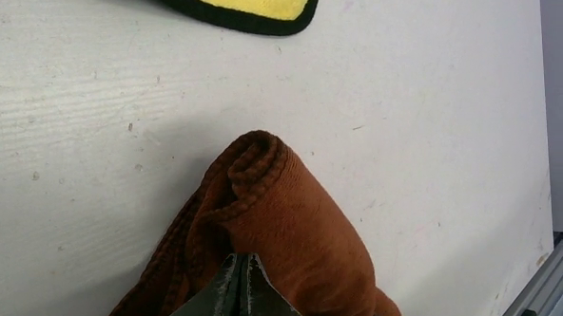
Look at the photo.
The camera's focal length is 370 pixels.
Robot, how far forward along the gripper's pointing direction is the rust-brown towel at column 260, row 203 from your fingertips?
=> Looks like 17 mm.
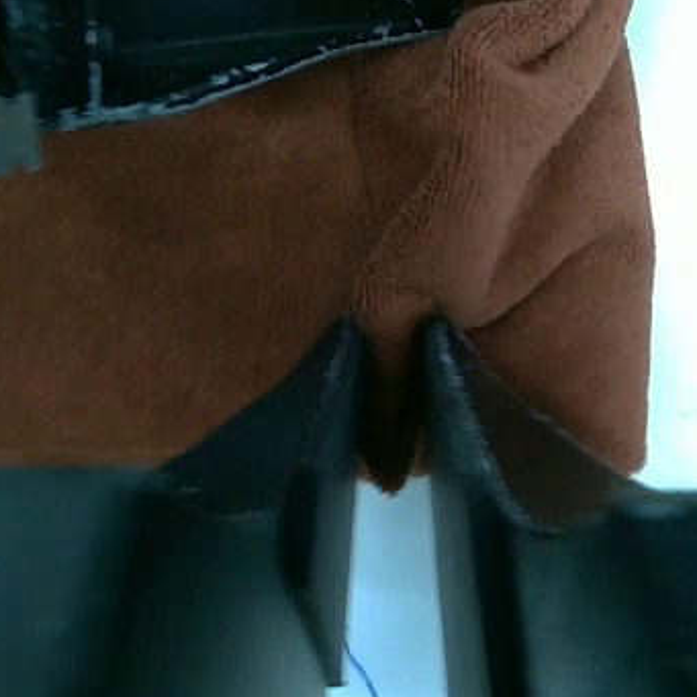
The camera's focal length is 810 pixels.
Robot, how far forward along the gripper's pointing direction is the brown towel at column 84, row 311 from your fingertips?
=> Looks like 12 mm.
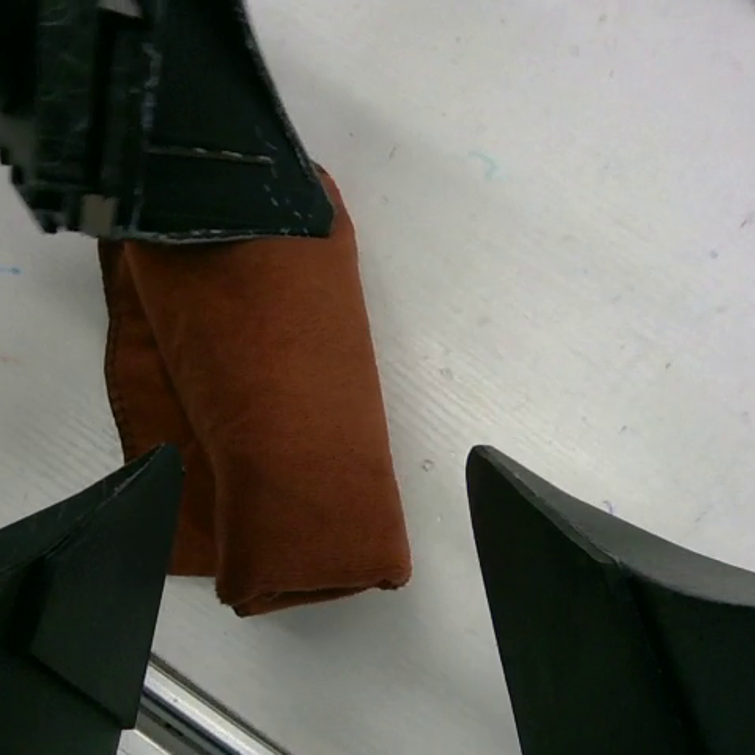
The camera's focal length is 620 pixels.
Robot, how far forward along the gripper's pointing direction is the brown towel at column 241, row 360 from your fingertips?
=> Looks like 48 mm.
